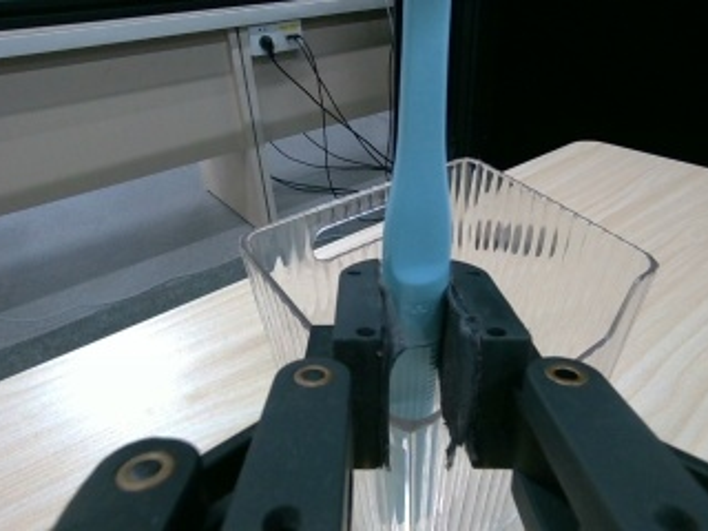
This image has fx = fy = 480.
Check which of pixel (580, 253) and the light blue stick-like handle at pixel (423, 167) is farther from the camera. Pixel (580, 253)
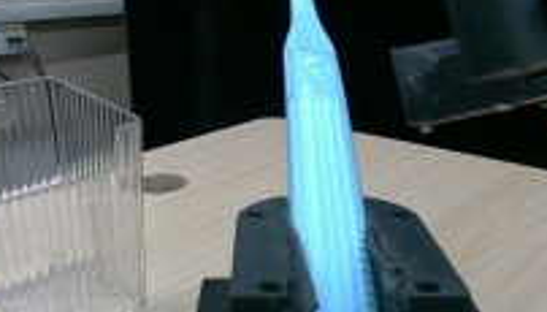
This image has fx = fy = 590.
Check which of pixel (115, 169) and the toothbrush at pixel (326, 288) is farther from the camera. Pixel (115, 169)
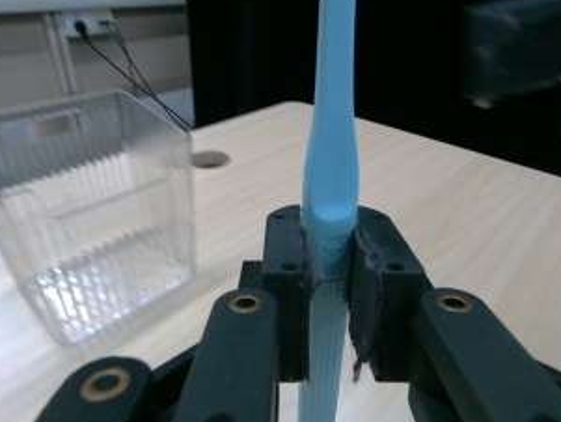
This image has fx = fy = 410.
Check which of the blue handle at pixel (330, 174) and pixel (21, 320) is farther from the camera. Pixel (21, 320)
